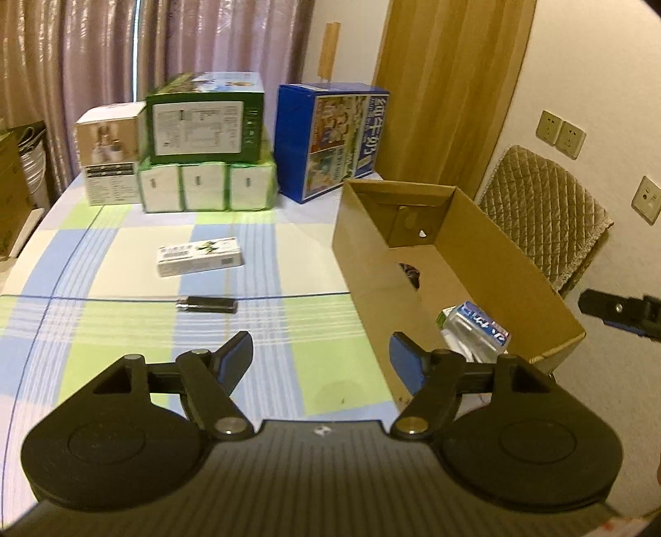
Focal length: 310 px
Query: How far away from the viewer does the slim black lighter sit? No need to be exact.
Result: Maybe 38 cm.
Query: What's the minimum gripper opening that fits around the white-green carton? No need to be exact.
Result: About 5 cm, judging by the image.
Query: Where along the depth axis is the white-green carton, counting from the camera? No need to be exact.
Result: 42 cm, roughly.
